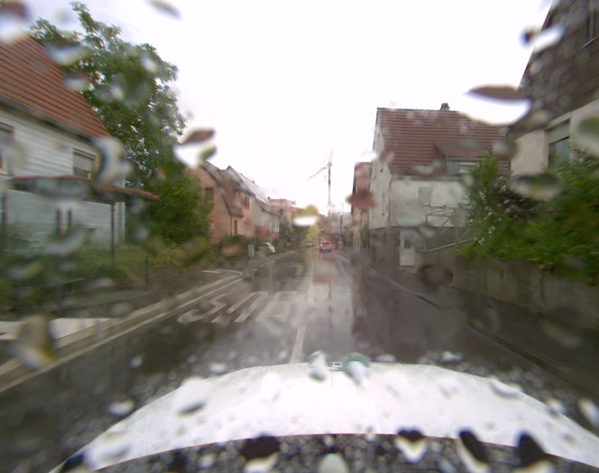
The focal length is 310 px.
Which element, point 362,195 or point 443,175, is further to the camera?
point 362,195

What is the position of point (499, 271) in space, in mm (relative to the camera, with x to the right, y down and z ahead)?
(4635, 797, 6696)

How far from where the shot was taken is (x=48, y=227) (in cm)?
652

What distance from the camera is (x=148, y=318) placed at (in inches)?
262

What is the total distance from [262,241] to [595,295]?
3356 cm

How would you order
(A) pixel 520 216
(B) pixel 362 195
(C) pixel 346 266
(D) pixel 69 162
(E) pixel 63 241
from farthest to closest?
(C) pixel 346 266
(B) pixel 362 195
(D) pixel 69 162
(A) pixel 520 216
(E) pixel 63 241

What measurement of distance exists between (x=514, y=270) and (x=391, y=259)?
37.6ft

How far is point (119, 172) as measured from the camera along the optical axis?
13518mm

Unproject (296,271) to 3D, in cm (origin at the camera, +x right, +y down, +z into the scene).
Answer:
(-14, 807, 7255)

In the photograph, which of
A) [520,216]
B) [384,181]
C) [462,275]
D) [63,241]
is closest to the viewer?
[63,241]

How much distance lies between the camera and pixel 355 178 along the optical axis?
36624 millimetres

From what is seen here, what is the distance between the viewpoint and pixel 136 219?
1631cm

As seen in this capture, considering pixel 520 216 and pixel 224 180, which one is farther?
pixel 224 180

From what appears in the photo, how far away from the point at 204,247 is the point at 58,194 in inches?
479

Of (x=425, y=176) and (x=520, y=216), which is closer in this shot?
(x=520, y=216)

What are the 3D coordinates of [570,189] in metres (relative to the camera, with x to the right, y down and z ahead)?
(4.45, -0.77, 4.66)

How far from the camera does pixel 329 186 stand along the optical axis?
78848mm

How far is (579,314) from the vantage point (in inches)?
176

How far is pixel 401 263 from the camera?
1759 cm

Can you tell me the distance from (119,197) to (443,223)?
14217 mm

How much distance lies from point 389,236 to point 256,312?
42.8 feet

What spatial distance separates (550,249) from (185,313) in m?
7.36

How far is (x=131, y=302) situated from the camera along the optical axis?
24.8 ft
